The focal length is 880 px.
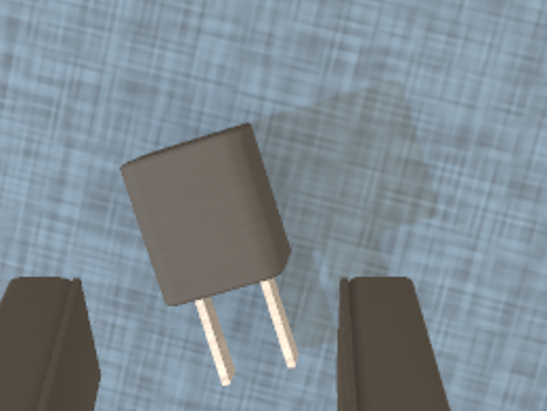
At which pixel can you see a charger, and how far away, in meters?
(212, 229), 0.151 meters

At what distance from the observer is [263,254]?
0.151 meters

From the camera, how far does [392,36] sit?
0.162 meters

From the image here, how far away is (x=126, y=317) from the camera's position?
178 millimetres

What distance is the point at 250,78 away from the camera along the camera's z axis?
0.167 m

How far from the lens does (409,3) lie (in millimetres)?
161
